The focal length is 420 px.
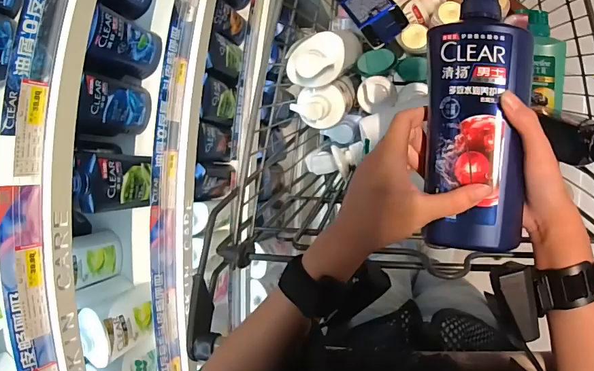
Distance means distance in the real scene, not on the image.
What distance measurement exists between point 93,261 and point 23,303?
0.275m

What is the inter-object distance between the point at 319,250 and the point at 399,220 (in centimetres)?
6.8

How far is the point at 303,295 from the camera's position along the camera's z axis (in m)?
0.318

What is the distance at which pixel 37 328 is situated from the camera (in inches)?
14.83

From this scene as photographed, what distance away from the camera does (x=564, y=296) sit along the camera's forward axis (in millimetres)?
281

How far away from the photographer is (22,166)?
36.4 cm

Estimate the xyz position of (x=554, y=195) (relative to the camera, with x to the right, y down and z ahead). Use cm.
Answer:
(19.8, 0.5, 28.0)

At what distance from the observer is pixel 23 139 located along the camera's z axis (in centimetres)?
36.3

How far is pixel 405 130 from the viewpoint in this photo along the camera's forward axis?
1.060 ft

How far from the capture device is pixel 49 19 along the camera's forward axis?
0.376m

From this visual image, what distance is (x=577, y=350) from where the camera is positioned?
27.3 centimetres

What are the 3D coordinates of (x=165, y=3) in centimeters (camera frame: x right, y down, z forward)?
(-25.2, -33.1, 69.0)

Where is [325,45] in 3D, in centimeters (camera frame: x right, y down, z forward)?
(3.3, -18.8, 53.7)

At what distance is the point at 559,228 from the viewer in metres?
0.284
